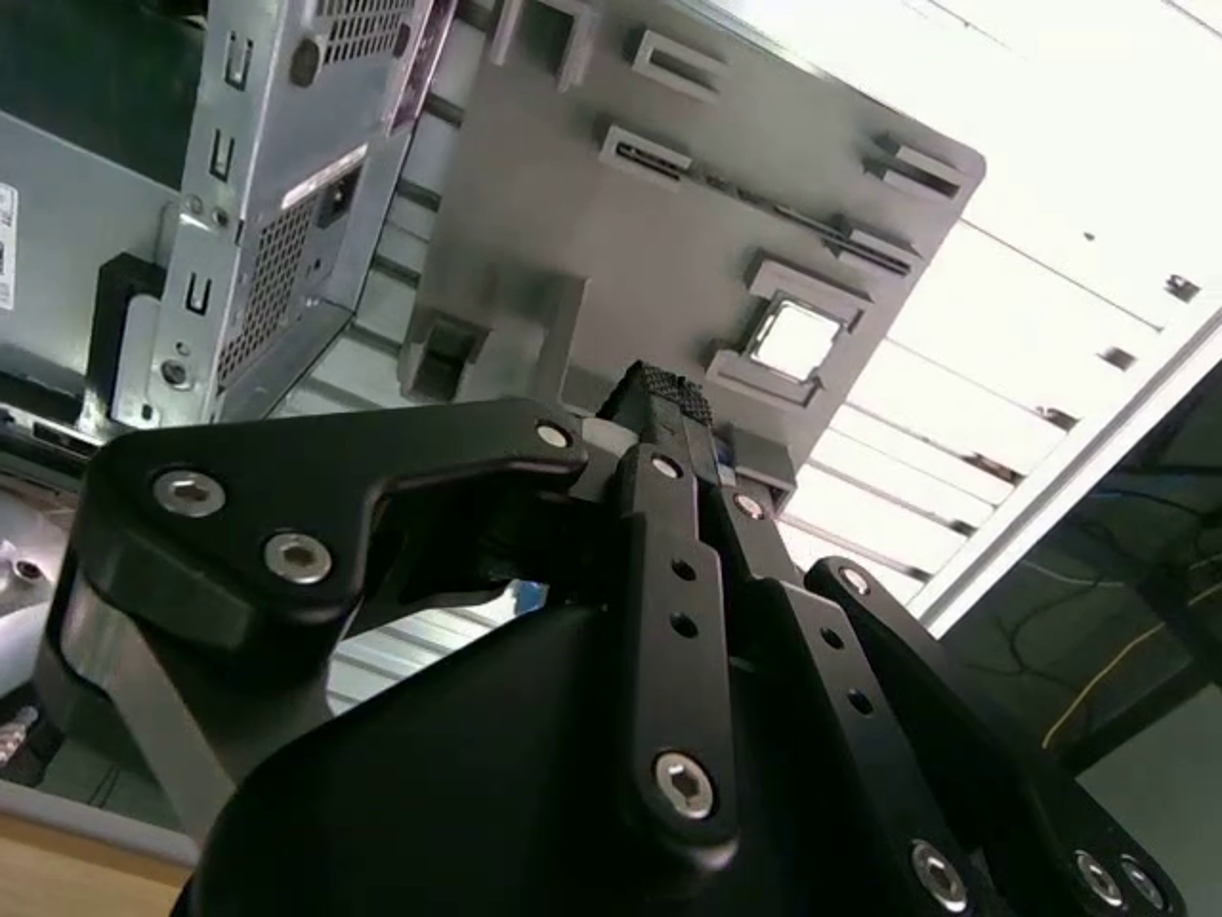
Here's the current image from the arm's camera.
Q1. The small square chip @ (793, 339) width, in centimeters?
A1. 3.4 cm

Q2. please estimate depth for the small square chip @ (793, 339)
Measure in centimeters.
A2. 35.5 cm

